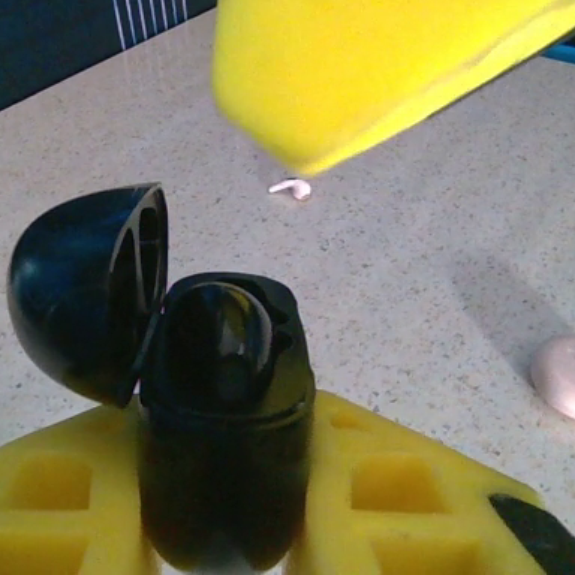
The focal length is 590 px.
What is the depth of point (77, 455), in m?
0.067
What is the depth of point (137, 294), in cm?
7.2
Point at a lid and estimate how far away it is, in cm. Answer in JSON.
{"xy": [87, 267], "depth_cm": 6.1}
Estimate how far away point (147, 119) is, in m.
0.574
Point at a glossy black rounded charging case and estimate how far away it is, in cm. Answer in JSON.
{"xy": [213, 351], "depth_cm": 6.0}
